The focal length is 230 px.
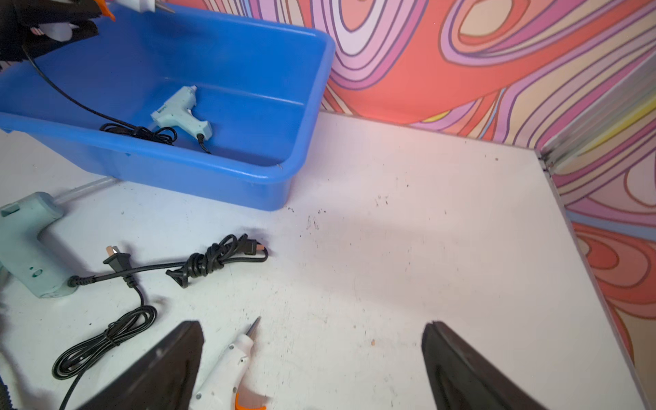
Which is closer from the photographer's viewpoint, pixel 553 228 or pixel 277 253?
pixel 277 253

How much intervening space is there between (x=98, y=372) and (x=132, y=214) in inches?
7.37

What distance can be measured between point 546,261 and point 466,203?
0.14 metres

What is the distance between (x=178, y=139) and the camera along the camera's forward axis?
0.42 m

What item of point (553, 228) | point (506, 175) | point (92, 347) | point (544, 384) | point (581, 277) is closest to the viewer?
point (92, 347)

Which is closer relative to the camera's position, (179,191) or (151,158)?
(151,158)

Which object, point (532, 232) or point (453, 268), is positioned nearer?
point (453, 268)

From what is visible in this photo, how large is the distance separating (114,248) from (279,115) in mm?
339

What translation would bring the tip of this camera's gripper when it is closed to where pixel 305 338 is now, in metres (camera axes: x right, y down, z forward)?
(-0.014, 0.101, 0.183)

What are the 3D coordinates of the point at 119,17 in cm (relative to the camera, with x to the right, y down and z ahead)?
(-34.7, -30.8, 40.3)

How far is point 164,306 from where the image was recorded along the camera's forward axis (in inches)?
11.26

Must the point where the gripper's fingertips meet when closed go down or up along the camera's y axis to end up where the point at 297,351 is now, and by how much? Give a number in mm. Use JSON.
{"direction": "down", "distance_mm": 111}

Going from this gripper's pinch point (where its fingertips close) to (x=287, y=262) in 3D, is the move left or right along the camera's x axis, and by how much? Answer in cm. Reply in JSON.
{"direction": "left", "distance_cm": 4.2}

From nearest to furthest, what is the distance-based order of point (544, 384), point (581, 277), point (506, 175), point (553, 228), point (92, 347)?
point (92, 347)
point (544, 384)
point (581, 277)
point (553, 228)
point (506, 175)

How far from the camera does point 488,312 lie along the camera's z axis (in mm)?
309

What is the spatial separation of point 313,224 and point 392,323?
0.17 metres

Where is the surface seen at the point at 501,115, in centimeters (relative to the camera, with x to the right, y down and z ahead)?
(37.3, -16.6, 46.2)

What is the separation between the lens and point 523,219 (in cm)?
38.9

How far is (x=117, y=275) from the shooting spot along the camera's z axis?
28.8cm

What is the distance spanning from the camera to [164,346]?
0.07 metres

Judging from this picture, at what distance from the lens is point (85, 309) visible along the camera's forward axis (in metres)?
0.28

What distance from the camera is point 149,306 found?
27.3cm

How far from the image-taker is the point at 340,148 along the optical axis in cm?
44.3

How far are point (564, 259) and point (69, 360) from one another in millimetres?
660

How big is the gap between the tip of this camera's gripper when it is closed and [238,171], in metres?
0.19

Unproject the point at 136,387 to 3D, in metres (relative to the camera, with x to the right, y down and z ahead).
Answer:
(-0.047, 0.045, 0.060)
